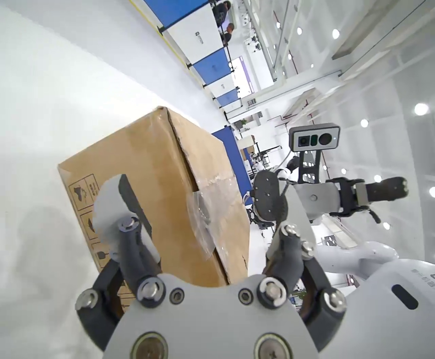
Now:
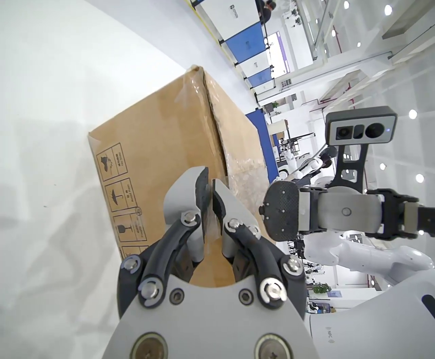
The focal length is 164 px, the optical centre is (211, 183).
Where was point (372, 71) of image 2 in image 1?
[325, 89]
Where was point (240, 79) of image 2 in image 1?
[210, 99]
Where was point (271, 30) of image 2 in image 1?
[234, 55]
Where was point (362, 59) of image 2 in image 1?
[316, 78]
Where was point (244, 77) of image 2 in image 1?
[213, 97]
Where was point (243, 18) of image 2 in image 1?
[208, 44]
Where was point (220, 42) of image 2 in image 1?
[188, 66]
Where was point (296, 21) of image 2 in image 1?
[256, 46]
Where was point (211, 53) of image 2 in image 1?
[181, 76]
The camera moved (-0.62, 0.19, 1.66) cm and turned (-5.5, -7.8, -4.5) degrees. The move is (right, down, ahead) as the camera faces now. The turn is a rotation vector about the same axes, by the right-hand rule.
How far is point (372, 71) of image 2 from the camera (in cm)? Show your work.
Match in image 1: (325, 89)
Lens distortion: too large to triangulate
Estimated depth ~ 398.2 cm
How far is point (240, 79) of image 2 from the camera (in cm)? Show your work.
Match in image 1: (210, 99)
Lens distortion: small
Without the rotation = (210, 99) rotated by (5.5, 7.8, 4.5) degrees = (241, 78)
Parallax in x = 241 - 240 = 1 px, too small to triangulate
Estimated depth ~ 520.9 cm
